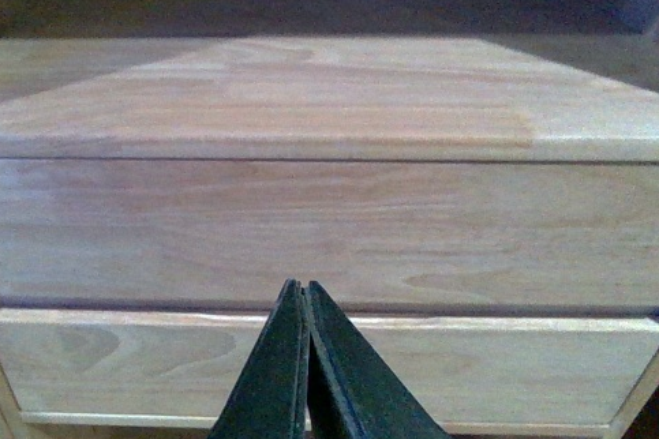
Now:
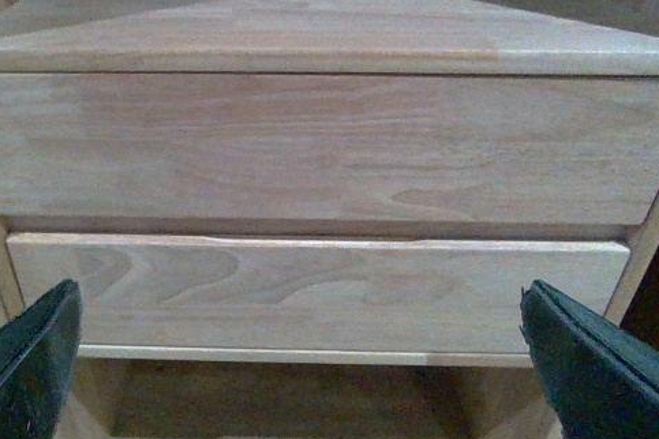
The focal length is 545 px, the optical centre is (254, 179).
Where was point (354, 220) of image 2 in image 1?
[362, 302]
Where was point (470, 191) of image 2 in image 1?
[492, 275]
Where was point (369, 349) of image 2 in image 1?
hidden
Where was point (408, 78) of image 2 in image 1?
[427, 165]
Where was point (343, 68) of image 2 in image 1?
[352, 156]
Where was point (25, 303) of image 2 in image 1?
[6, 376]
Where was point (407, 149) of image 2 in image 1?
[423, 235]
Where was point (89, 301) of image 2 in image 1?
[75, 375]
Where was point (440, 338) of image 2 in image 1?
[453, 409]
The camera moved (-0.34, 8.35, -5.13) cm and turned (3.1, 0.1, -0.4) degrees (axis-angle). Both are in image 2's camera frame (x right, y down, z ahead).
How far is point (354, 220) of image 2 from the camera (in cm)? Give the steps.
Match in image 1: (362, 302)
Lens distortion: small
Without the rotation = (362, 302) rotated by (-3.1, -0.1, 0.4) degrees = (362, 334)
Disparity in y = 334 - 220 = 114 px
Pixels from centre = 334 - 179 = 155 px
Depth = (focal length × move down - pixels from centre × move ahead) / disparity = (545 × 8.35 - 155 × (-5.13)) / 114 = (4550.75 - (-795.15)) / 114 = 5345.9 / 114 = 46.9 cm
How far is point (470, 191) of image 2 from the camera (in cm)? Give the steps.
Match in image 1: (492, 275)
Lens distortion: small
Without the rotation = (492, 275) rotated by (-3.1, -0.1, 0.4) degrees = (493, 307)
Disparity in y = 307 - 191 = 116 px
Pixels from centre = 307 - 179 = 128 px
Depth = (focal length × move down - pixels from centre × move ahead) / disparity = (545 × 8.35 - 128 × (-5.13)) / 116 = (4550.75 - (-656.64)) / 116 = 5207.39 / 116 = 44.9 cm
